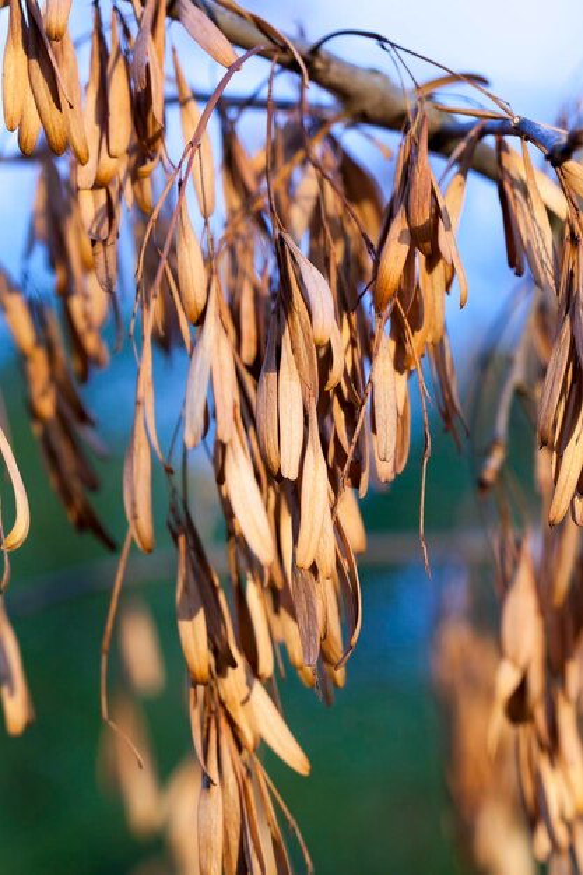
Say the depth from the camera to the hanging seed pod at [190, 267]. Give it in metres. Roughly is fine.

Roughly 0.40 metres.

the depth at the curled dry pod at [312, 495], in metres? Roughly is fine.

It's roughly 0.38 metres from the lens.

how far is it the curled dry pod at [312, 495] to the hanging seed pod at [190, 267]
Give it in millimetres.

I get 64 millimetres.

